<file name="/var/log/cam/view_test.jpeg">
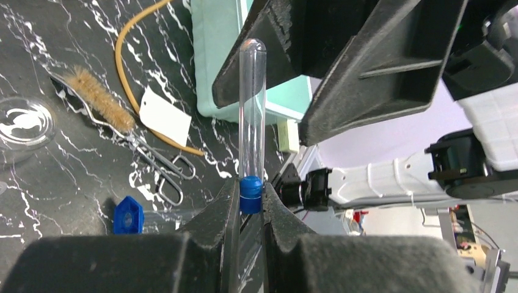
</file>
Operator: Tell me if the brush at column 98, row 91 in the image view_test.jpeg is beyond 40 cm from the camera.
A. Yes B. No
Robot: B. No
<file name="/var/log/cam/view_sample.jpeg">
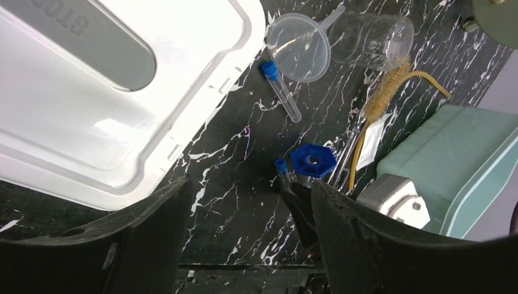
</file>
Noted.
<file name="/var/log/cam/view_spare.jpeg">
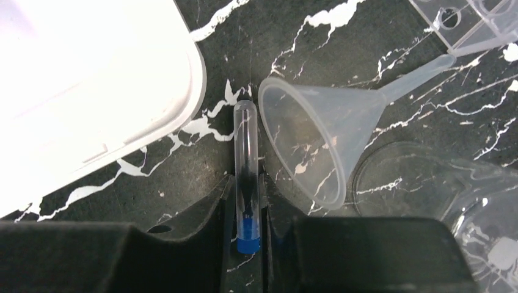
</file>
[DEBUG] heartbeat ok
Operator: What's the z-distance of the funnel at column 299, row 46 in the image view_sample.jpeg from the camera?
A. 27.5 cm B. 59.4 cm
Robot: A. 27.5 cm
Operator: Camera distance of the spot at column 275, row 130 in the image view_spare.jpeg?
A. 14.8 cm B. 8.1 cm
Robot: A. 14.8 cm
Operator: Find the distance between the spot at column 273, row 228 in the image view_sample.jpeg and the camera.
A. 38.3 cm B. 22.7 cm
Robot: A. 38.3 cm
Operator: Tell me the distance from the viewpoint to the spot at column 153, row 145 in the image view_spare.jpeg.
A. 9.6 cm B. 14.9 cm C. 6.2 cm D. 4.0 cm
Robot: B. 14.9 cm
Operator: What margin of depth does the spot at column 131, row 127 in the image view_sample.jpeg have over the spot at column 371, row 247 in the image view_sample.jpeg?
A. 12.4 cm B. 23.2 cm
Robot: A. 12.4 cm
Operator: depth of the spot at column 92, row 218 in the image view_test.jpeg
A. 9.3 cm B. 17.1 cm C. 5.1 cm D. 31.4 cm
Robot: D. 31.4 cm
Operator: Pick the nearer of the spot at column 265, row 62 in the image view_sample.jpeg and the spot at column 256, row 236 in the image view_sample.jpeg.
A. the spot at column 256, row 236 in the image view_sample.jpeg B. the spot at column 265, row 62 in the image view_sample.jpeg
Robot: B. the spot at column 265, row 62 in the image view_sample.jpeg
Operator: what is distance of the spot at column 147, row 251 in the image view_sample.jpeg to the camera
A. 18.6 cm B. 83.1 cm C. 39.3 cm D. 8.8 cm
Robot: D. 8.8 cm
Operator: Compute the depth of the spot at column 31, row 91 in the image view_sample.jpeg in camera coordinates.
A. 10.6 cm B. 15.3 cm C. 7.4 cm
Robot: B. 15.3 cm
